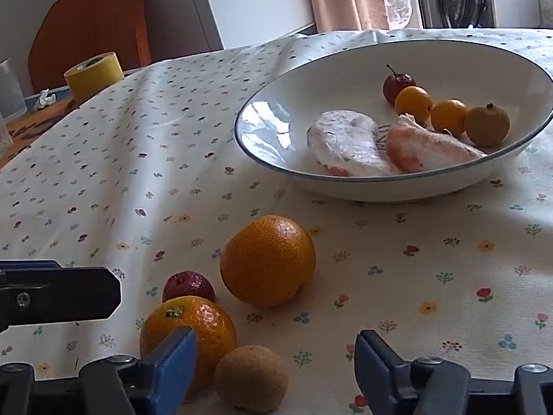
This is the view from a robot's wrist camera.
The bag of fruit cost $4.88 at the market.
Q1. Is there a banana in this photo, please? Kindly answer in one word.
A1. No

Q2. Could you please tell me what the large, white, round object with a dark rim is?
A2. A shallow bowl

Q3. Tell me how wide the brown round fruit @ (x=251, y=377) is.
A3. 2.7 cm

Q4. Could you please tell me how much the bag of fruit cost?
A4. The bag of fruit cost $4.88.

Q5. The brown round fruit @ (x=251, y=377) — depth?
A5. 16.7 cm

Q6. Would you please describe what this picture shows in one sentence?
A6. A robot gripper is near some round fruits on a flower-patterned tablecloth, with a white bowl holding more small fruits and two pale, pinkish items behind them.

